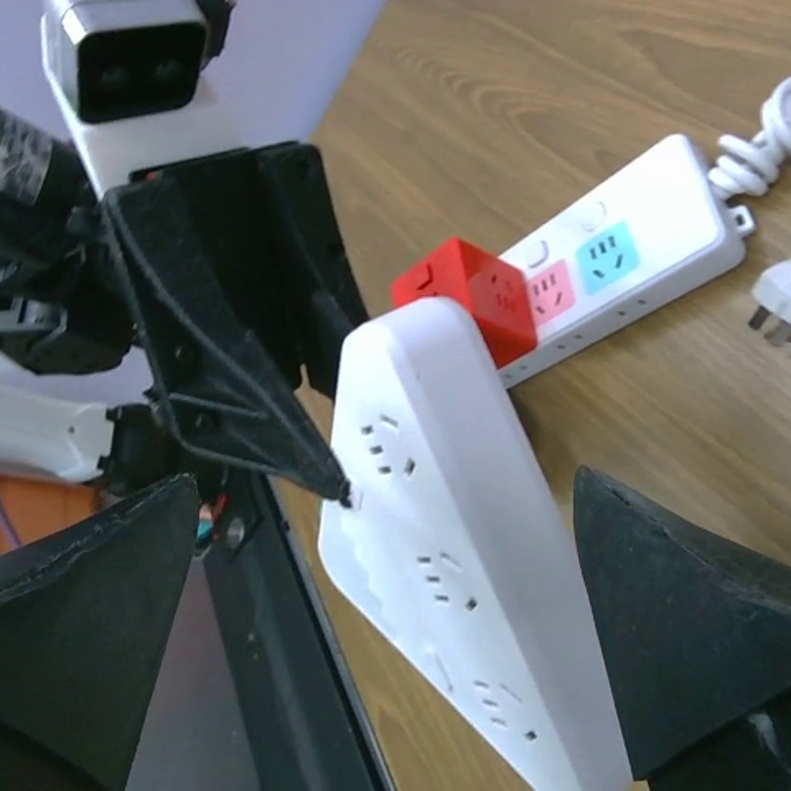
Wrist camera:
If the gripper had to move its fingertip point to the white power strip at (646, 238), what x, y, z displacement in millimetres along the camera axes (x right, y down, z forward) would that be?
134, -106, 198
